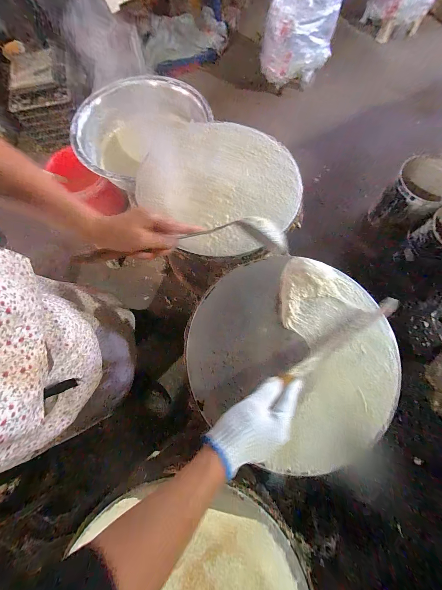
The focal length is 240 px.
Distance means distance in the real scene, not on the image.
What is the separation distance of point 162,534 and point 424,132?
2.050 m

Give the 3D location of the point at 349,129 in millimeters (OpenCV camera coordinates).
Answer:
(979, -1266, 1841)

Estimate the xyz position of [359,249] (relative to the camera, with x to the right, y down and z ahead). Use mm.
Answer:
(904, -300, 1574)

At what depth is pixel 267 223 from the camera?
0.371 m

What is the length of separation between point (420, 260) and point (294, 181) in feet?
3.973

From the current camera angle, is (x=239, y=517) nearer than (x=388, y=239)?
Yes

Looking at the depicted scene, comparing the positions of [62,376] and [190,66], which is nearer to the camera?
[62,376]

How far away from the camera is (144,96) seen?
0.942 m

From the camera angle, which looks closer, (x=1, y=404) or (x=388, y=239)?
(x=1, y=404)

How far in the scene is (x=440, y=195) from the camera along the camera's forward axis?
51.24 inches

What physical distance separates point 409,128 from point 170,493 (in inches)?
83.53

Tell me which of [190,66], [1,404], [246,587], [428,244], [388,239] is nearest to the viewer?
[1,404]

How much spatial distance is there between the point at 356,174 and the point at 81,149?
163.4cm

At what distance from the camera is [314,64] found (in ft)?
5.737

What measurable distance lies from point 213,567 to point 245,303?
1.377 ft

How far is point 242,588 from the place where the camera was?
14.16 inches

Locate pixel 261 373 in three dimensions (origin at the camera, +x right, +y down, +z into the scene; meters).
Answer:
(0.073, 0.142, 0.437)

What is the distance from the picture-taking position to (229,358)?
0.455 meters

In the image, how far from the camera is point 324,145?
1894mm

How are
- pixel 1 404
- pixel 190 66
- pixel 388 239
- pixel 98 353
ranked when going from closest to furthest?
pixel 1 404 → pixel 98 353 → pixel 388 239 → pixel 190 66

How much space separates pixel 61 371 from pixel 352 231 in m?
1.742

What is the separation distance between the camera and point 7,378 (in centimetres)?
23.8

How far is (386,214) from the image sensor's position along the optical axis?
1458 millimetres
